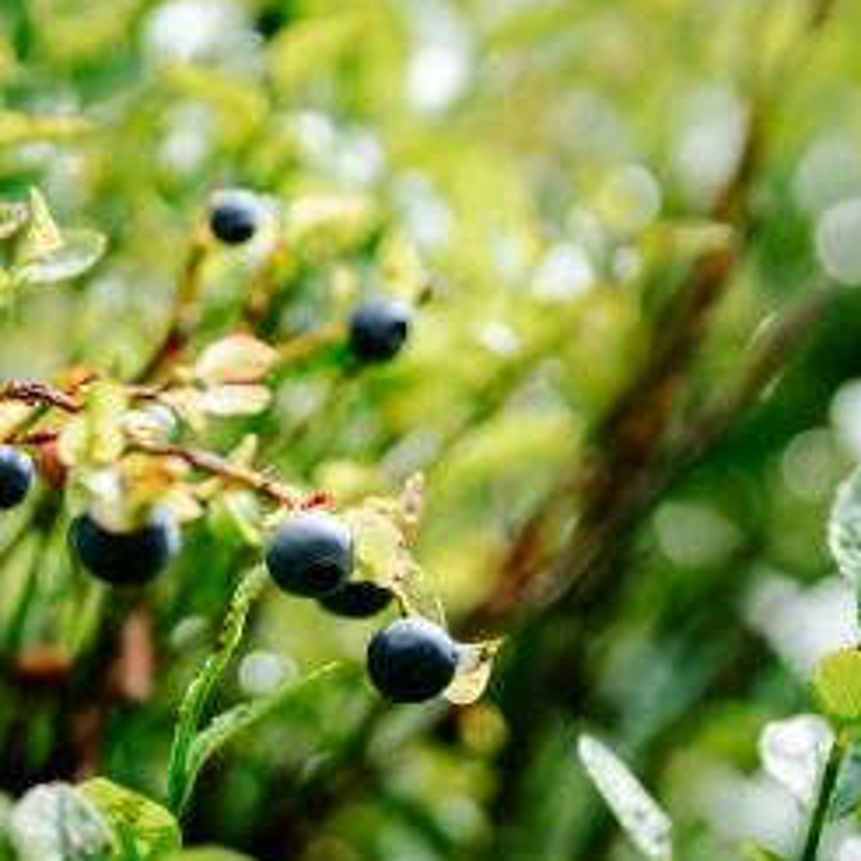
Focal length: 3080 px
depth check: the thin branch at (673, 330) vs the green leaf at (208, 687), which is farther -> the thin branch
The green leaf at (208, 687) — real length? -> 20 mm
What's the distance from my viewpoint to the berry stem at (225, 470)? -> 227 mm
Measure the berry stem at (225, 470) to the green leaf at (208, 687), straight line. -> 17 mm
